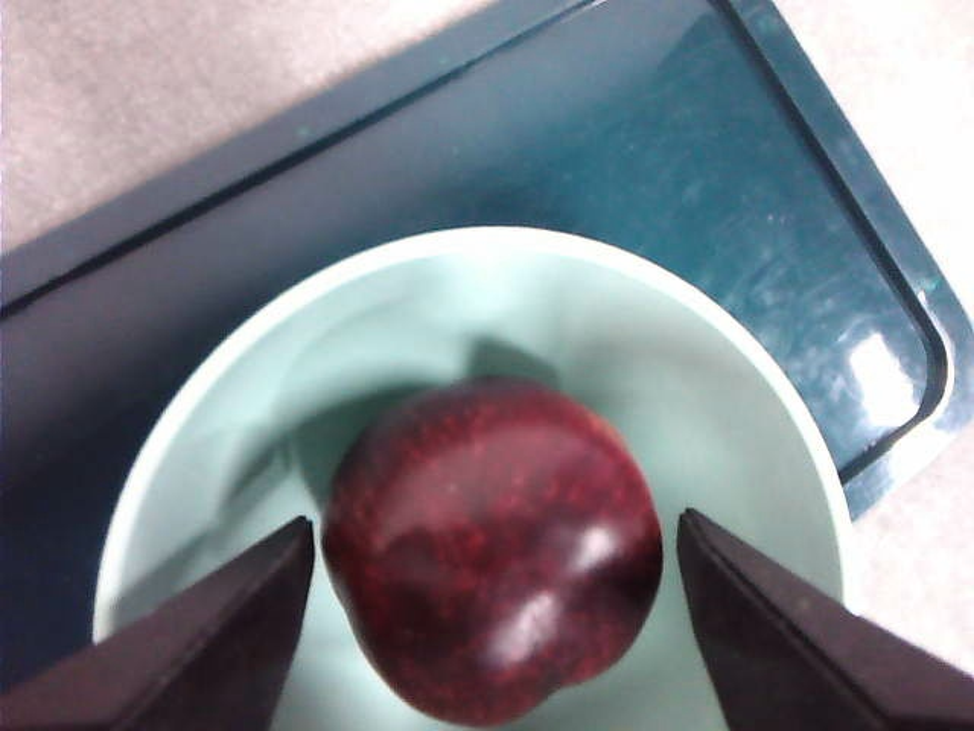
How about the glossy dark purple-red round plum, does it exceed 30 mm across? Return a boolean. True
